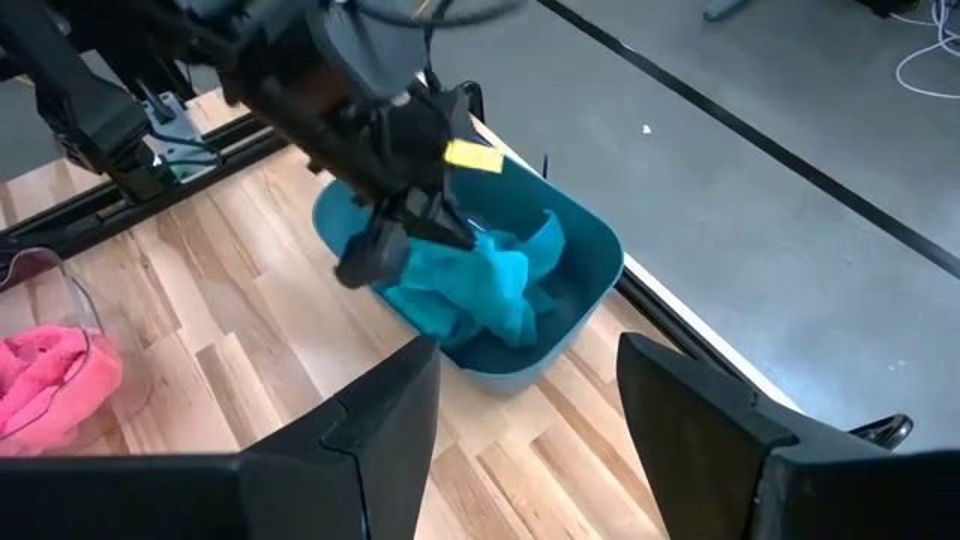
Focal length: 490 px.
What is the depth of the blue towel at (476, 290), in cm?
48.4
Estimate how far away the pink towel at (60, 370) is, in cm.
45.6
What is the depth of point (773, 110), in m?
1.888
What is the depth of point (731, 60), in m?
2.054
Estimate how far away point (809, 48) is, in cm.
207.7
